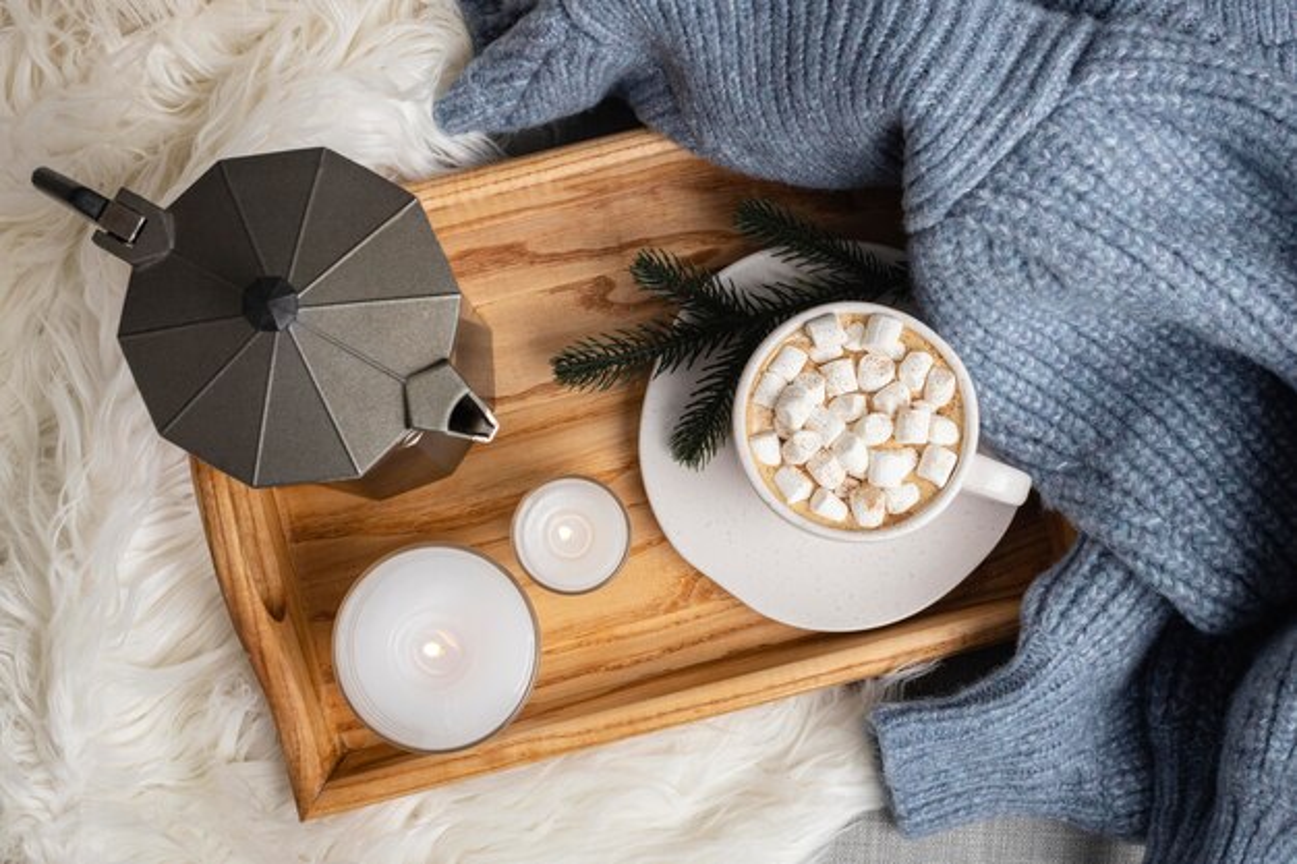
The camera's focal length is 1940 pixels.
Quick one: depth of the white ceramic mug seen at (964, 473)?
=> The distance between the lens and the white ceramic mug seen at (964, 473) is 74.2 centimeters.
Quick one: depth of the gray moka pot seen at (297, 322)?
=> The distance between the lens and the gray moka pot seen at (297, 322) is 67.5 centimeters.
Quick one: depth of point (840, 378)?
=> The distance between the lens and point (840, 378) is 74.5 centimeters.
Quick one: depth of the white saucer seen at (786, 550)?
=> The distance between the lens and the white saucer seen at (786, 550) is 79.2 centimeters.
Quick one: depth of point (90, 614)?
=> The distance between the lens and point (90, 614) is 79.6 centimeters.
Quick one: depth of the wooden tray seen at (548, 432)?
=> The distance between the lens and the wooden tray seen at (548, 432) is 80.4 centimeters.
